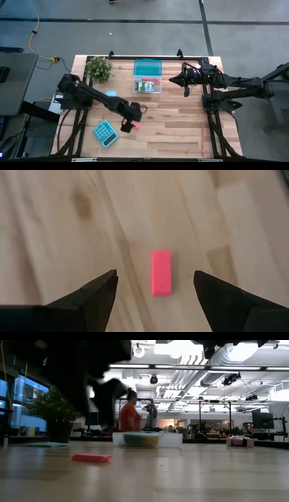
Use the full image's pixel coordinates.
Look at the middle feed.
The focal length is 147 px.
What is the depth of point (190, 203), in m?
0.186
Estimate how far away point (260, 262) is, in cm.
19.0
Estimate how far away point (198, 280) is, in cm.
9.7
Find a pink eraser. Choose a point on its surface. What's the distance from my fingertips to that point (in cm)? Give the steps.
Where the fingertips would meet: at (159, 277), depth: about 11.0 cm
Pink eraser: at (161, 273), depth: about 16.1 cm
Forward = object depth - fingertip depth = 16.1 - 11.0 = 5.1 cm
Right of the fingertips: about 0.7 cm
Down from the fingertips: about 0.4 cm
Straight-line distance = sqrt(forward^2 + right^2 + down^2) = sqrt(5.1^2 + 0.7^2 + 0.4^2) = 5.2 cm
